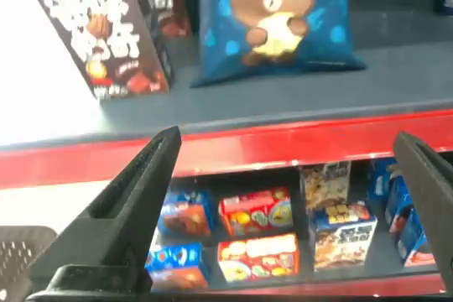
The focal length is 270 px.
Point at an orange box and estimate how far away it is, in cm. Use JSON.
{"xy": [258, 258], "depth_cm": 52.5}
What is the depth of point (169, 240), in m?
0.649
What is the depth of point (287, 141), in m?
0.269
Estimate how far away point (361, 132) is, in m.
0.265
